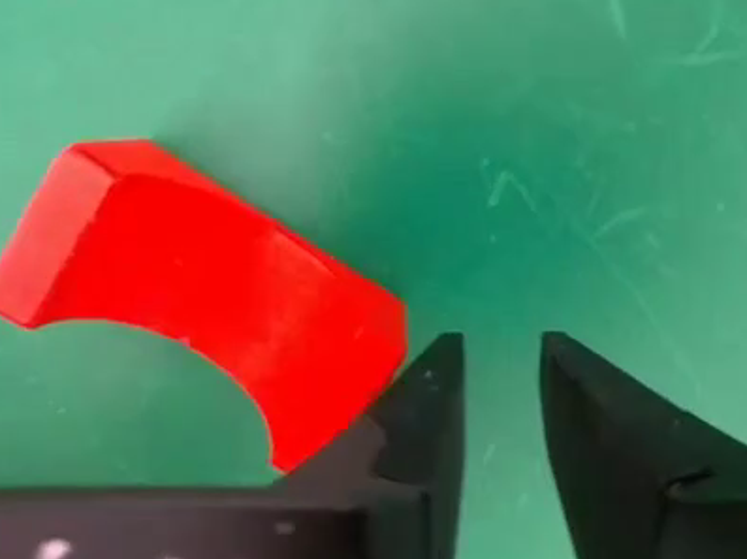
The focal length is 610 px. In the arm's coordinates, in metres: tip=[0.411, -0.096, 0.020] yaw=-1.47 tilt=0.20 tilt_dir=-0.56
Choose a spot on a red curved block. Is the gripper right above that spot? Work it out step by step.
Red curved block: at (194, 285)
Going straight down, the gripper lands at: (483, 341)
Error right in the picture ≈ -0.053 m
Error up in the picture ≈ 0.015 m
Picture right, in the arm's axes = (cos(yaw), sin(yaw)) = (cos(-1.47), sin(-1.47)) = (0.101, -0.995)
Picture up, in the arm's axes = (-sin(yaw), cos(yaw)) = (0.995, 0.101)
Move = error right · picture right + error up · picture up = -0.053 · (0.101, -0.995) + 0.015 · (0.995, 0.101) = (0.010, 0.054) m
Goal = tip + move = (0.411, -0.096) + (0.010, 0.054) = (0.421, -0.042) m
Distance to move = √(0.010² + 0.054²) = 0.055 m
Lined up (within 0.02 m)? 0.055 ≥ 0.02, so no
